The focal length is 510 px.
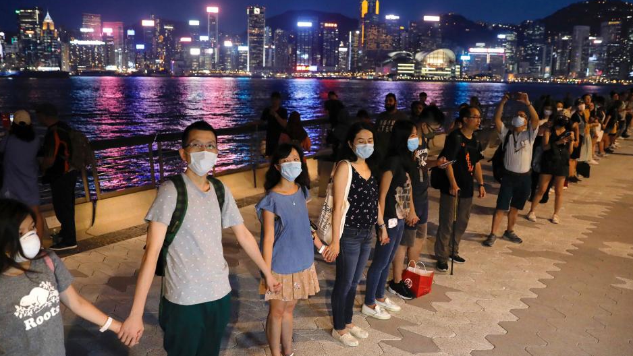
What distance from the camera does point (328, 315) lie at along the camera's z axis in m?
4.74

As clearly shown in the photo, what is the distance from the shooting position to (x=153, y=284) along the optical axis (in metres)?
5.26

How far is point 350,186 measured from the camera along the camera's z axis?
12.9ft

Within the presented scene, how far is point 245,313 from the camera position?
15.5 feet

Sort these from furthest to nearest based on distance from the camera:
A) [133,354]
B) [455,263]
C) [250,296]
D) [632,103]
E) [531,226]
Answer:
[632,103] > [531,226] > [455,263] > [250,296] > [133,354]

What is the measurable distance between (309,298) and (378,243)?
1097 mm

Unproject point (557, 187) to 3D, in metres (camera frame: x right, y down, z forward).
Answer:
(3.75, 0.15, 8.11)

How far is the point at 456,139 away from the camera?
5681mm

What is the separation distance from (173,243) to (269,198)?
0.87 metres

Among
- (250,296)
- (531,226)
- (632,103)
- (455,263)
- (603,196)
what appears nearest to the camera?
(250,296)

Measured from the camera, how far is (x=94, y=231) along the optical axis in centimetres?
669

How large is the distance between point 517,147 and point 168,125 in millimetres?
49115

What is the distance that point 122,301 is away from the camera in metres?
4.79

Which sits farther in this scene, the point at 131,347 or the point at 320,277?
the point at 320,277

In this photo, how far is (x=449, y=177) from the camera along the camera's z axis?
5675 millimetres

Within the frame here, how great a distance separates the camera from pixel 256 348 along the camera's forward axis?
4.09m

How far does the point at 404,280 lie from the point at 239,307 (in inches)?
65.2

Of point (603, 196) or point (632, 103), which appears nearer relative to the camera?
point (603, 196)

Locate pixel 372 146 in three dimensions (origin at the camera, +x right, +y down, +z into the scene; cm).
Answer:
(42, -24, 390)

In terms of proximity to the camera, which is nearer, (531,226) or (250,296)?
(250,296)

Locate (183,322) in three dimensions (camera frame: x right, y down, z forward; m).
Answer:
(-0.70, 0.76, 2.70)

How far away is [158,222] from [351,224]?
1.73 meters

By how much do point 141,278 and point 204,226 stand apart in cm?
41
